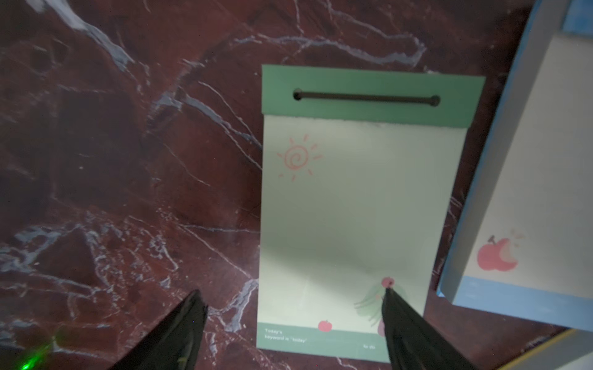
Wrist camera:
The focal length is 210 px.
(1) Looking from the gripper camera, is the small red sun doodle seen at x=297, y=157 or the dark green header seen at x=458, y=90 the one farther from the fingertips?
Solution: the dark green header
(2) camera fixed. does the apple seen at x=495, y=258 move left or right to get centred horizontally?
Solution: left
(3) In the image, does the dark green header seen at x=458, y=90 appear up or down from the apple seen at x=495, y=258?
Solution: up
